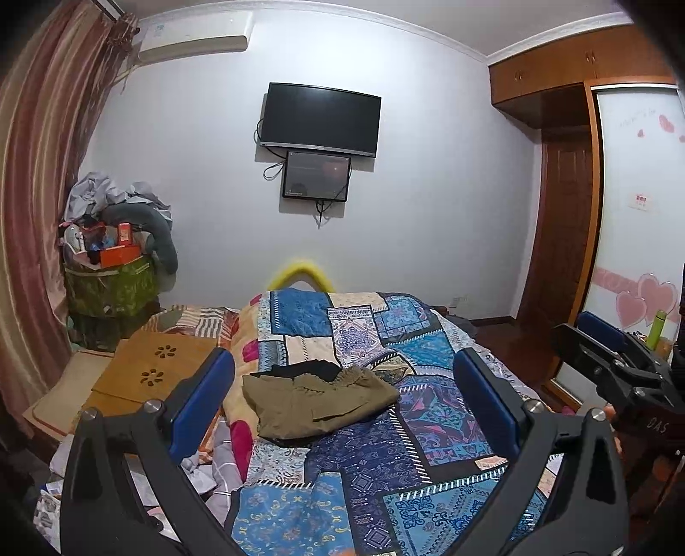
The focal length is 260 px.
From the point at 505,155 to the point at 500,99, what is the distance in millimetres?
524

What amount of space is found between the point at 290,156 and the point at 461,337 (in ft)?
4.379

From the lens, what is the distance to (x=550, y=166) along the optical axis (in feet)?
5.810

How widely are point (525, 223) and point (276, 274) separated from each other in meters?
2.327

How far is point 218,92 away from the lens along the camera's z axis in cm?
127.1

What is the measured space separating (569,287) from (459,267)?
3.585 ft

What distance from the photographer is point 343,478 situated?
318mm

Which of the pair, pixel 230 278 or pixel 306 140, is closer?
pixel 306 140

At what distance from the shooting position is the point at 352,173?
5.358 ft

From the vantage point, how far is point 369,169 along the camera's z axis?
1650 mm

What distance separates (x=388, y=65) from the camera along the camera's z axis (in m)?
1.437

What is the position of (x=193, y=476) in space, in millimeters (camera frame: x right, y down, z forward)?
(-295, 395, 338)

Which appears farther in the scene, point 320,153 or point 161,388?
point 320,153

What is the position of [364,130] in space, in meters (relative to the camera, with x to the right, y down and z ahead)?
(0.134, -0.931, 1.496)

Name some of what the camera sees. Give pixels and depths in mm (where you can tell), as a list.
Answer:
- TV [319,120]: 1415 mm
- patchwork quilt [385,462]: 337 mm
- black garment [308,369]
- green basket [109,287]
- wardrobe [634,240]
- wooden lap desk [150,368]: 577 mm

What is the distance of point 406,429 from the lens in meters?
0.420

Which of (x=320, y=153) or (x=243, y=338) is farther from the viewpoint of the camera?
(x=320, y=153)

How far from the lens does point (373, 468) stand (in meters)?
0.329
